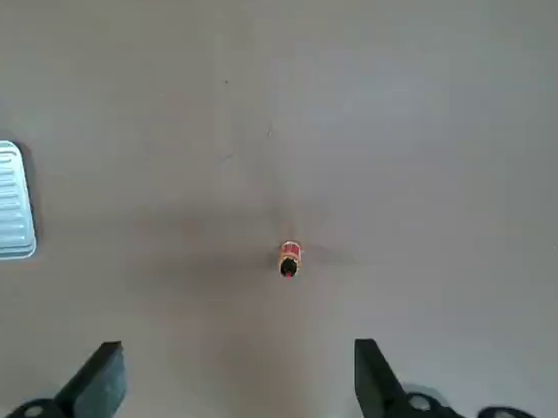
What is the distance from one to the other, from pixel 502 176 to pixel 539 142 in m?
0.068

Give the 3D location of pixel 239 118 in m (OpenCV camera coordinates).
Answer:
(-0.062, -0.140, 0.603)

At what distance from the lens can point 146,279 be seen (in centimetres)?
65.4

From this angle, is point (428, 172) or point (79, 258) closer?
point (428, 172)

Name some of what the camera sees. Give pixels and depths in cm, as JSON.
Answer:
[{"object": "oil bottle", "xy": [288, 258], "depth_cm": 56.6}]

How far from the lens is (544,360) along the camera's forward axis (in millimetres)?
634

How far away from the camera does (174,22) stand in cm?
58.6

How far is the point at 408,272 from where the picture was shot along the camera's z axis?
625 mm

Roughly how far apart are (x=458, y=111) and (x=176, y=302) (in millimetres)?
537

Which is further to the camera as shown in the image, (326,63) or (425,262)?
(425,262)

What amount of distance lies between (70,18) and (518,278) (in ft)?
2.642

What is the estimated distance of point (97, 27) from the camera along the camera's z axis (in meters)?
0.593

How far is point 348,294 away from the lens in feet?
2.093

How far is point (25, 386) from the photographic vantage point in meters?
0.699

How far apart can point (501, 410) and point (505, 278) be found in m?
0.605

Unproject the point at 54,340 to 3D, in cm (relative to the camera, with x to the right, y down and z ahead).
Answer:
(-40.2, 23.6, 68.1)

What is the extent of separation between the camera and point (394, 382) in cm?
11.0
